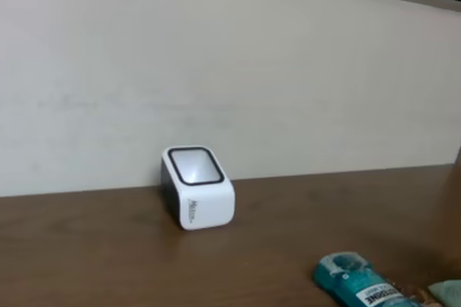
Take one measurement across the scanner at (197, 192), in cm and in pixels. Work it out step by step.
Actual size ~ 13.6 cm
Edges: (190, 146), (204, 229)
Apparent size = sqrt((204 - 190)**2 + (229 - 146)**2) = 84 px
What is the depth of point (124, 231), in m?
0.546
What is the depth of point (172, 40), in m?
0.592
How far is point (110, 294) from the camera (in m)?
0.431
